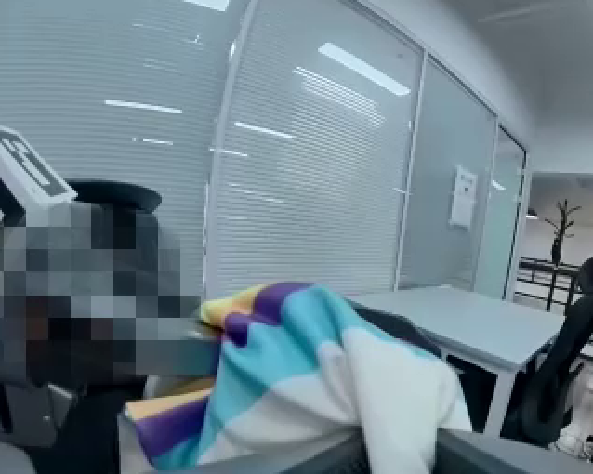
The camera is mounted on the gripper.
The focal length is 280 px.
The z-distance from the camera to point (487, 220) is 82.3 in.
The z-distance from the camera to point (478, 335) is 33.8 in.
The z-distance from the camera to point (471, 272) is 80.5 in.
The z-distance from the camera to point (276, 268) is 52.0 in.
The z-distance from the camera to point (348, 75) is 54.6 in.
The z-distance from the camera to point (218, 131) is 46.0 in.
